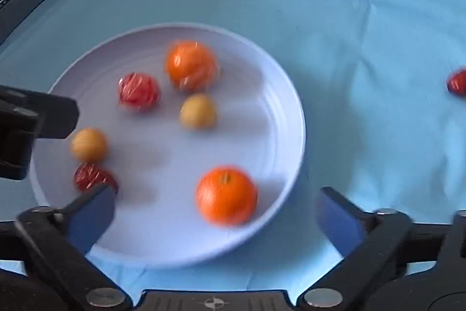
Looking through the back of a transparency of this image, is the red fruit at (461, 81) on the right or left of the orange fruit at (189, 65)?
left
If this image loads line by line from the top down, which of the round orange at (225, 195) or the orange fruit at (189, 65) appears on screen first?
the orange fruit
After turning the picture upside down, would the round orange at (225, 195) end up nearer the bottom edge than the orange fruit at (189, 65)?
no
Suppose something hits the round orange at (225, 195) on the side next to the red fruit at (461, 81). Does the round orange at (225, 195) move right or left in the image?
left
